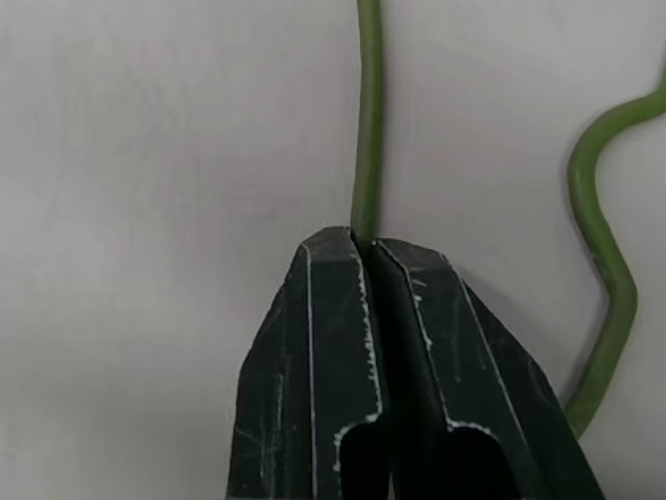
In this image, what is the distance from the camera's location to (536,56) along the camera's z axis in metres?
0.106

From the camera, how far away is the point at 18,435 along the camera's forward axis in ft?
0.334

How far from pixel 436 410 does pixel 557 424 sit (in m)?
0.012

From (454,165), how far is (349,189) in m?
0.018

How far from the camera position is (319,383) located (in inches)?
2.45

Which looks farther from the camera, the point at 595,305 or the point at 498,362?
the point at 595,305

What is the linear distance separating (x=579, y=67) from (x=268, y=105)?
53mm

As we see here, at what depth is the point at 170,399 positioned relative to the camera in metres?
0.102

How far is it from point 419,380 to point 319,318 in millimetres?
12

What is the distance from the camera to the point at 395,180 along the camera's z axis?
106mm

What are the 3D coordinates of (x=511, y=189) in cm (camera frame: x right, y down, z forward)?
(2.9, -1.0, 10.2)

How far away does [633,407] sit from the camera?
94 millimetres

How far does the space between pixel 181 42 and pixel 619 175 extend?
79 millimetres

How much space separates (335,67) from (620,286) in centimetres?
5.9

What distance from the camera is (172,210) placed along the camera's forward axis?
4.26 inches

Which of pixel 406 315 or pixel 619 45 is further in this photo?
pixel 619 45

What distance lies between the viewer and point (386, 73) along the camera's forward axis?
0.356ft

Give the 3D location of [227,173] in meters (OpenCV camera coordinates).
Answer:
(-0.018, -0.013, 0.109)

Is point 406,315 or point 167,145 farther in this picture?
point 167,145

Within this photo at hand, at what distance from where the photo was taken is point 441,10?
0.355ft

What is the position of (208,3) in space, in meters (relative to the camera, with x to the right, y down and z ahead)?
(-0.023, -0.045, 0.112)
